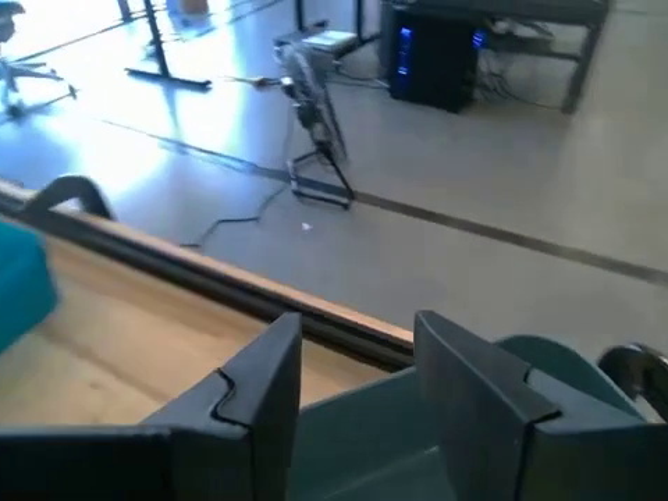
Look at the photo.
1. I need to know which is nearer the camera, the spot at (38, 52) or the spot at (45, 139).
the spot at (45, 139)
2. Which of these is closer to the viewer: the spot at (160, 46) or the spot at (46, 146)?
the spot at (46, 146)
3. What's the camera depth reading for the spot at (52, 124)?
2.61 m
4. Give me the range from the camera to the spot at (475, 464).
0.07 m
5. Find the depth of the spot at (533, 166).
2.27 m
6. Estimate the true distance between the spot at (38, 52) and the spot at (45, 139).
1.48 m
7. In three-dimensional space, how far apart are the spot at (160, 46) and the spot at (46, 146)?
1.09 m
8. how far away is the spot at (475, 464) from the spot at (533, 166)
2.44 m
